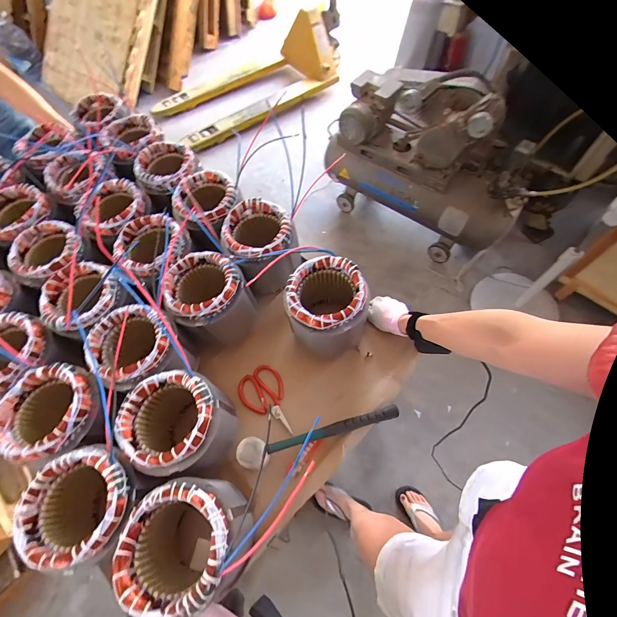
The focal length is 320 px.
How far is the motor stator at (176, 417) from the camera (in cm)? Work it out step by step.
Endpoints: (114, 425), (238, 425)
Real size ≈ 20.7 cm
Apparent size = 238 − 114 = 124 px
Distance = focal length × real size ÷ apparent size = 320 × 20.7 ÷ 124 = 53.4 cm
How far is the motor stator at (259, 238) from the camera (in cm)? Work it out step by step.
Endpoints: (232, 208), (284, 286)
Real size ≈ 20.9 cm
Apparent size = √((284 − 232)² + (286 − 208)²) = 94 px
Distance = focal length × real size ÷ apparent size = 320 × 20.9 ÷ 94 = 71.1 cm
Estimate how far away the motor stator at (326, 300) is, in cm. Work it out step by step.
Endpoints: (326, 255), (326, 357)
Real size ≈ 20.0 cm
Apparent size = 357 − 255 = 102 px
Distance = focal length × real size ÷ apparent size = 320 × 20.0 ÷ 102 = 62.7 cm
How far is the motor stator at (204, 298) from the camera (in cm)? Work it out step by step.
Endpoints: (210, 251), (210, 344)
Real size ≈ 19.3 cm
Apparent size = 344 − 251 = 93 px
Distance = focal length × real size ÷ apparent size = 320 × 19.3 ÷ 93 = 66.4 cm
